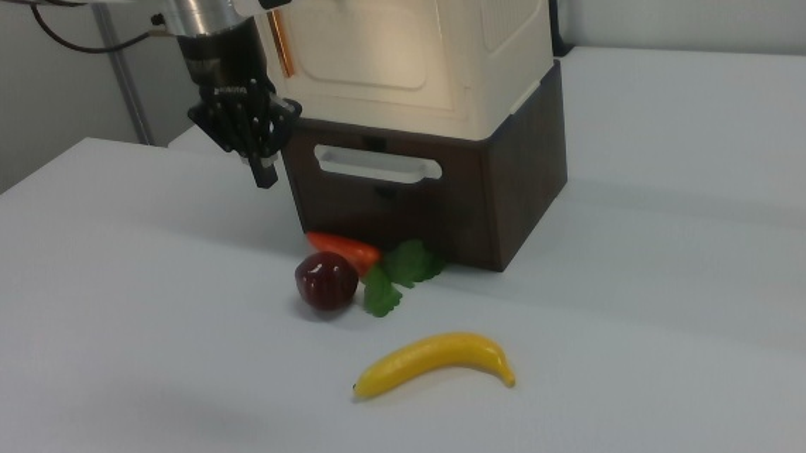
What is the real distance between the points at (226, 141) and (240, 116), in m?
0.049
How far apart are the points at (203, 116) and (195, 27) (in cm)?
12.4
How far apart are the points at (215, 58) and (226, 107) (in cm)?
6.8
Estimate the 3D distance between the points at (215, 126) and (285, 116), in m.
0.097
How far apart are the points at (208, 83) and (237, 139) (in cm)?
7.6
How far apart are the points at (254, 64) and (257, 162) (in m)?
0.112
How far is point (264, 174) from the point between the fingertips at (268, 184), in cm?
2.1
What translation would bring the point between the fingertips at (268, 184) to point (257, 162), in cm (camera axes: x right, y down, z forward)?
-0.6, -2.1, -2.7
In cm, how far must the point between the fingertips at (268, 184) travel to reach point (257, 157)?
4.3
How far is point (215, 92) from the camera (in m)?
0.857
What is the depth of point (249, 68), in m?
0.820
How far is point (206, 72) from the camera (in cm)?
81.1
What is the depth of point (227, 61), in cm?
80.6
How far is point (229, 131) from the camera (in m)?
0.872
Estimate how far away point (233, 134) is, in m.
0.871
